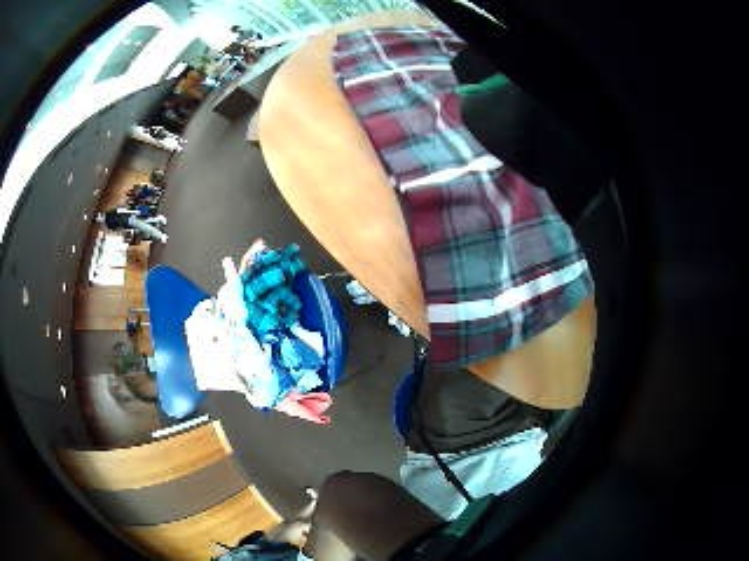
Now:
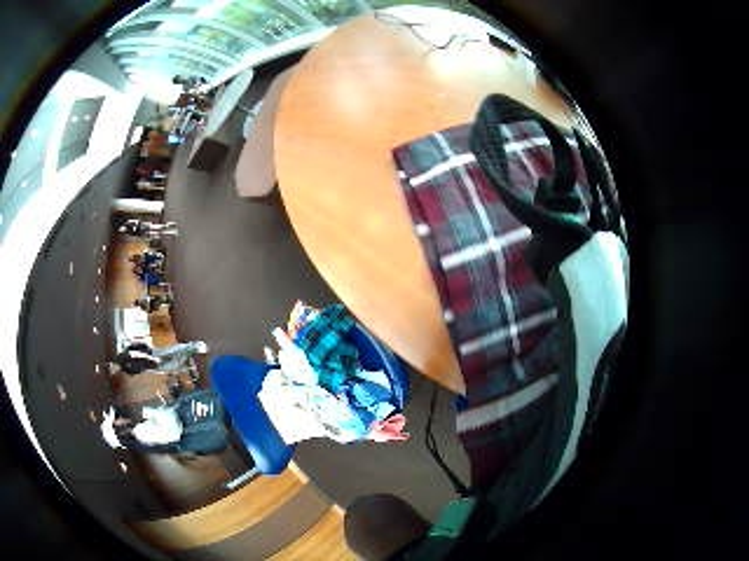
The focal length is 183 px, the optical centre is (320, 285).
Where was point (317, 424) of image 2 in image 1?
[232, 372]
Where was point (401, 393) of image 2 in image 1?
[333, 369]
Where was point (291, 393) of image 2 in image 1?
[211, 323]
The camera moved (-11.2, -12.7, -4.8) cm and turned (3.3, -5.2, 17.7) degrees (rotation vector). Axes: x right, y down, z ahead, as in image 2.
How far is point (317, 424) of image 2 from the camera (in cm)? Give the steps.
Same point in image 1: (232, 372)
Lens distortion: too large to triangulate
Depth by eye ~ 51.6 cm
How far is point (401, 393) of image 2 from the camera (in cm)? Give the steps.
Same point in image 1: (333, 369)
Lens distortion: too large to triangulate
Depth by eye ~ 52.3 cm
